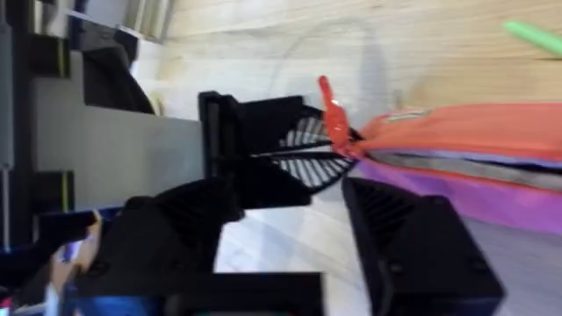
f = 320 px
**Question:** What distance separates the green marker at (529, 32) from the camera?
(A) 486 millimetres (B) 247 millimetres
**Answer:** (B)

